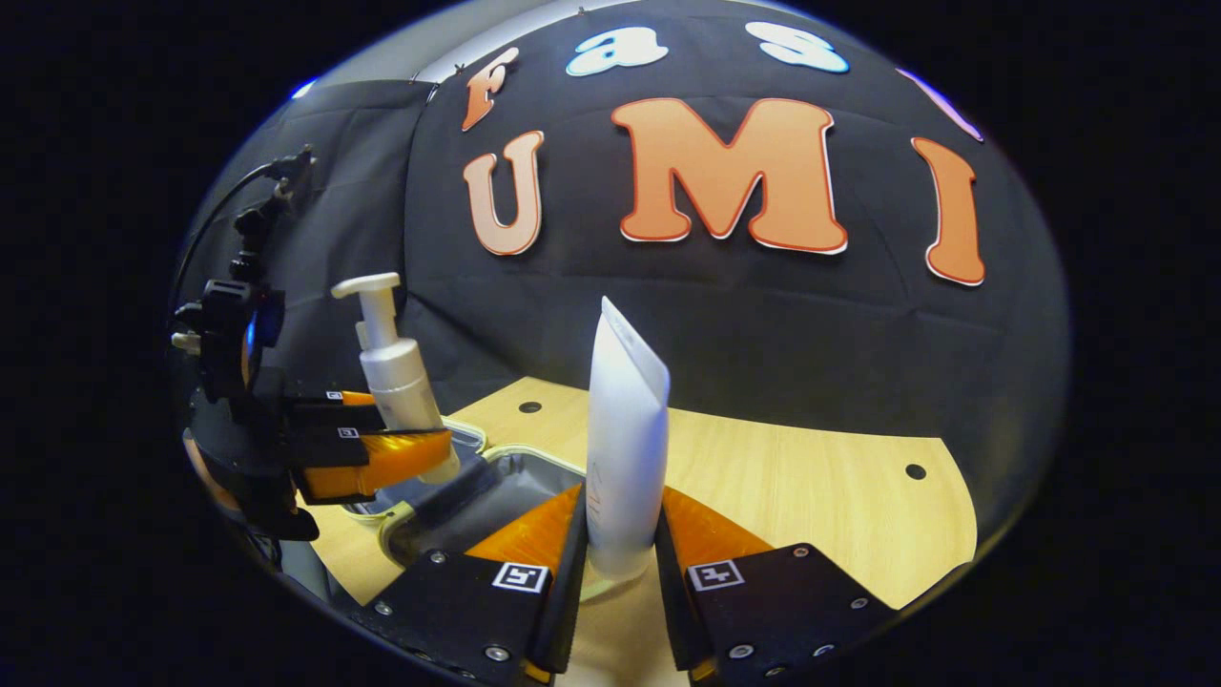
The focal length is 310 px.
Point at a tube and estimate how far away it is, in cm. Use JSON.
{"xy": [630, 375], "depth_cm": 9.0}
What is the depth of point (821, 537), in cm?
26.5
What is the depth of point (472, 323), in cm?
78.7
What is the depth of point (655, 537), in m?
0.102
